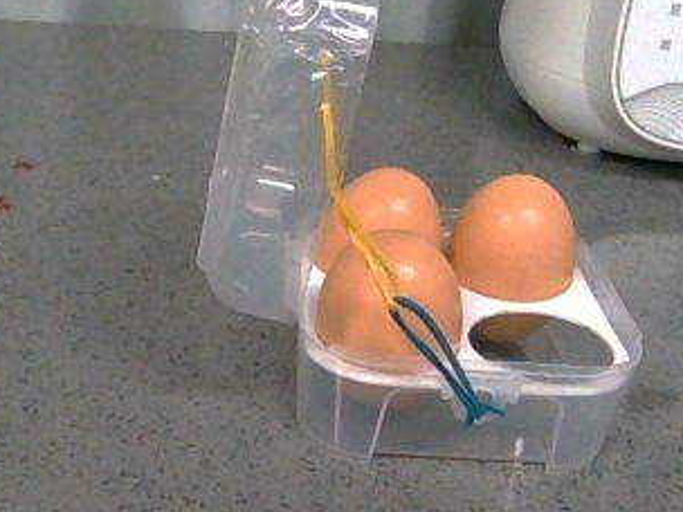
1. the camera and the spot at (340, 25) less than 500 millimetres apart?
yes
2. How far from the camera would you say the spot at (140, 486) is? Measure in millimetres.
~241 millimetres
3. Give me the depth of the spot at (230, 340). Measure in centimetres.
~31.2 centimetres
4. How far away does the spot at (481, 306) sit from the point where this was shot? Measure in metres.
~0.291 metres
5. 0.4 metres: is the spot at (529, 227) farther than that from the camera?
no
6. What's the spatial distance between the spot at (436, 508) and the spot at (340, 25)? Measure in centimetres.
~13.1 centimetres
